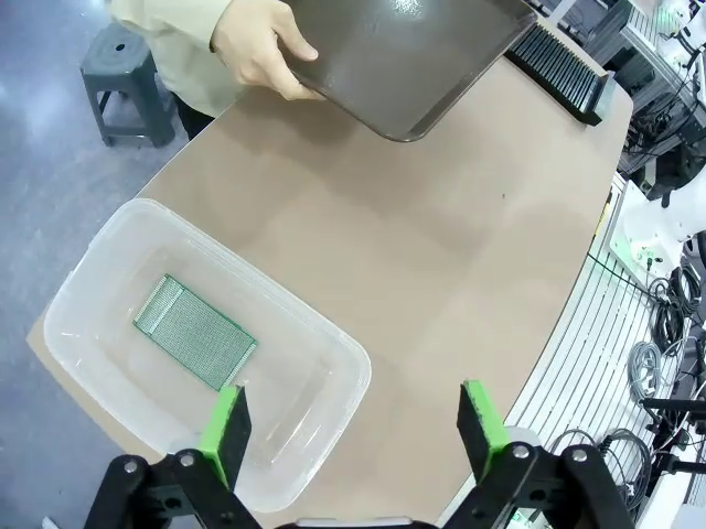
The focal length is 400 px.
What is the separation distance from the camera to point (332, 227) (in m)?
0.526

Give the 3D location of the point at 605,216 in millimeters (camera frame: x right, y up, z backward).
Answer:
(599, 126, -814)

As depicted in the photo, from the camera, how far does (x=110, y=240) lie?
1.252 feet

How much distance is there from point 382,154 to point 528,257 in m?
0.276

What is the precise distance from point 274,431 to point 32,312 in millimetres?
1269

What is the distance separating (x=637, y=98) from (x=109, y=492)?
2.060 m

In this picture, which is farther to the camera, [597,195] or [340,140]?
[597,195]

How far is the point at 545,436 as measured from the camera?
2.181 ft

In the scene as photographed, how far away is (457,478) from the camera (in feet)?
1.580

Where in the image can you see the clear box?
[353,365]

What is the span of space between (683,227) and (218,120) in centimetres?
93.8

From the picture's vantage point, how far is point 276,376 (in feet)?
1.535

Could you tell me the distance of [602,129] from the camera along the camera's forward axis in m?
0.700

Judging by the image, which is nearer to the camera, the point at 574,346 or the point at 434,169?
the point at 434,169

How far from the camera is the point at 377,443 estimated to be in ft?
1.551

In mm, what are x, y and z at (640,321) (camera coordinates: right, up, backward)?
(689, -125, -780)

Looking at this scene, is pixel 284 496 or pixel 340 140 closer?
pixel 284 496

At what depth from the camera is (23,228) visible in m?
1.165
